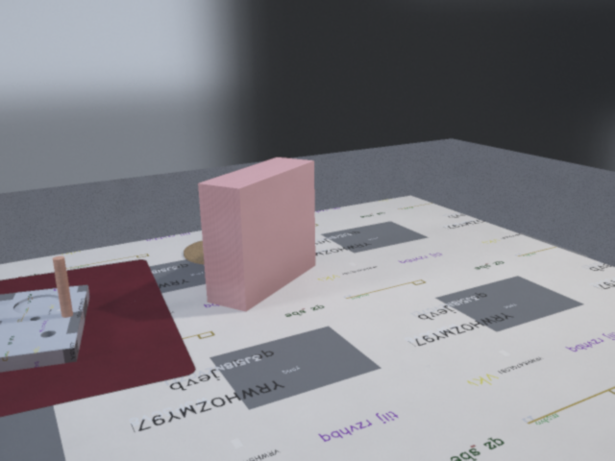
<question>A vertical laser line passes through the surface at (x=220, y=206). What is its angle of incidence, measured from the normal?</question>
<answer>90 degrees</answer>
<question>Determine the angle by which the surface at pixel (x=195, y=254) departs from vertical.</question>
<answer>90 degrees</answer>
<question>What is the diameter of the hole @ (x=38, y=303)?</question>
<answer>0.05 m</answer>
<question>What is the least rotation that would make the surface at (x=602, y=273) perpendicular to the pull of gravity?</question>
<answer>0 degrees</answer>
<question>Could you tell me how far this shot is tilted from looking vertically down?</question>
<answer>72 degrees</answer>
